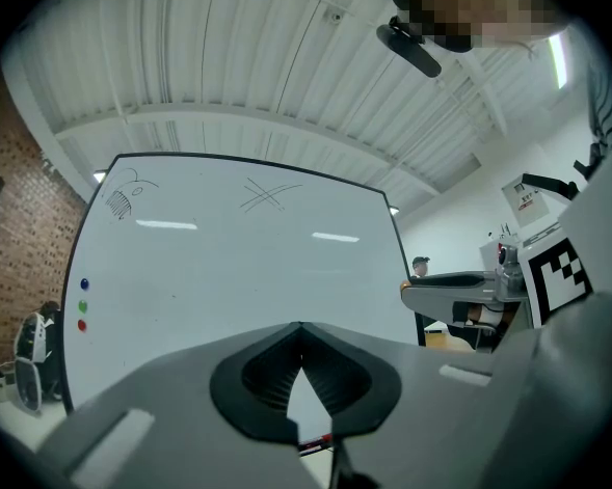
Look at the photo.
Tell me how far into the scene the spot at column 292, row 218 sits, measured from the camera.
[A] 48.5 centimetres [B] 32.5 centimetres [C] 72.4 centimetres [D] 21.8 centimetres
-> A
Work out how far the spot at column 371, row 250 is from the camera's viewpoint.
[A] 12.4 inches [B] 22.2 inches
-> B
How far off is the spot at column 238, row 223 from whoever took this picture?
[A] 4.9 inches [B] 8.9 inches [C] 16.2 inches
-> C
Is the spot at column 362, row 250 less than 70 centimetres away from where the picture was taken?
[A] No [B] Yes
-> B
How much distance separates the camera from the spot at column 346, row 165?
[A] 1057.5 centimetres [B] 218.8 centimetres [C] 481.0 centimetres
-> B
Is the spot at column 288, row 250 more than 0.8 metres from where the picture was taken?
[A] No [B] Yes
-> A
